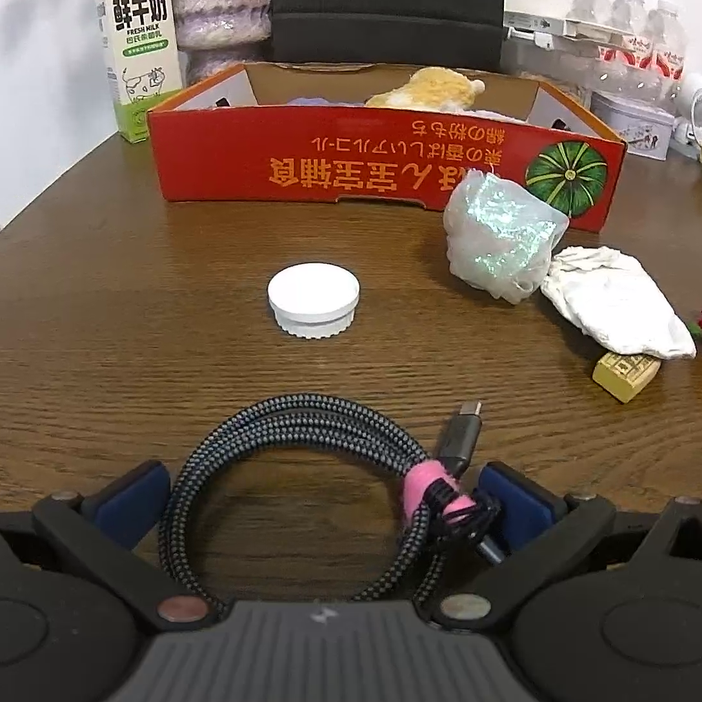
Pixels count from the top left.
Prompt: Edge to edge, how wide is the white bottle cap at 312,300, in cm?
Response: approx. 3.8 centimetres

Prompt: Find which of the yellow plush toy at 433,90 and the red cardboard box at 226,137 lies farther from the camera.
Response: the yellow plush toy

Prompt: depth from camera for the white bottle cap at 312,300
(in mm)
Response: approx. 207 millimetres

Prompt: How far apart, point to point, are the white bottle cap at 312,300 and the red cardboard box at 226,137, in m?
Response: approx. 0.156 metres

